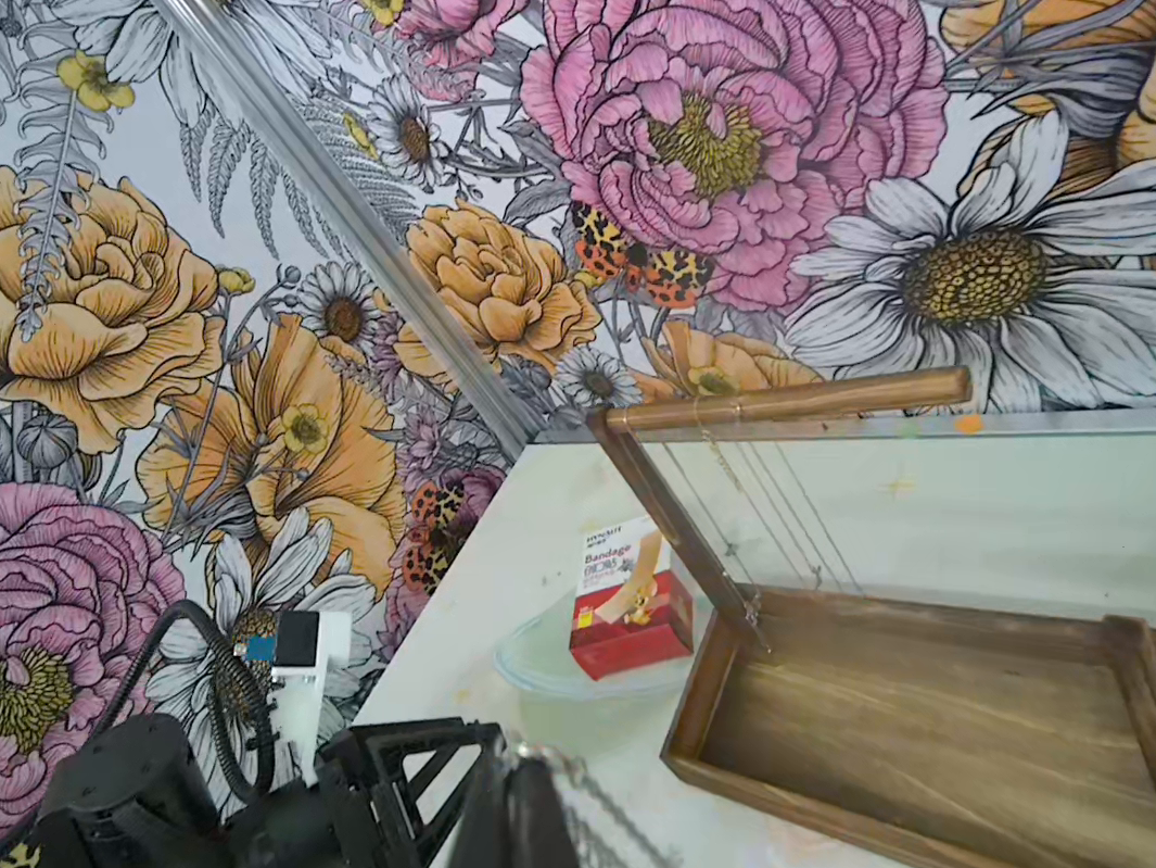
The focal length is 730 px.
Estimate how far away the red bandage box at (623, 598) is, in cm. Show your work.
True span ≈ 12.5 cm
Opposite edges: (604, 529), (642, 664)
Apparent span = √((642 - 604)² + (664 - 529)²) = 140 px
Depth = focal length · true span / apparent span = 730 · 12.5 / 140 = 65.2 cm
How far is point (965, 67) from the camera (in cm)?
47.8
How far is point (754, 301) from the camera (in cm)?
71.2
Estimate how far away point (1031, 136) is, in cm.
48.4
